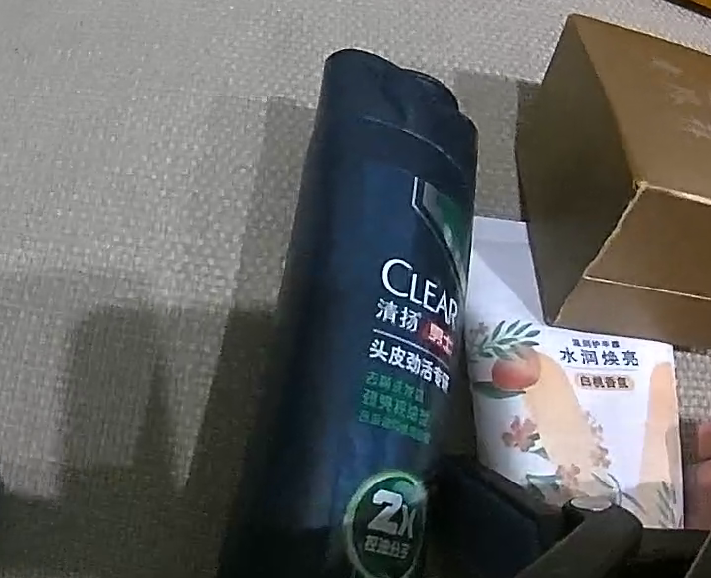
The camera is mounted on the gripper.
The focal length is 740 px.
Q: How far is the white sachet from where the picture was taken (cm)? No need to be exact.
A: ~15 centimeters
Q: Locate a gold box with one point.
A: (664,190)
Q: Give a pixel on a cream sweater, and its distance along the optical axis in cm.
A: Not in frame
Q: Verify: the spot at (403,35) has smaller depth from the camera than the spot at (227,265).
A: No
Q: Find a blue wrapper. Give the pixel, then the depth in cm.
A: Can't see any blue wrapper
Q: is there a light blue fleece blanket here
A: No
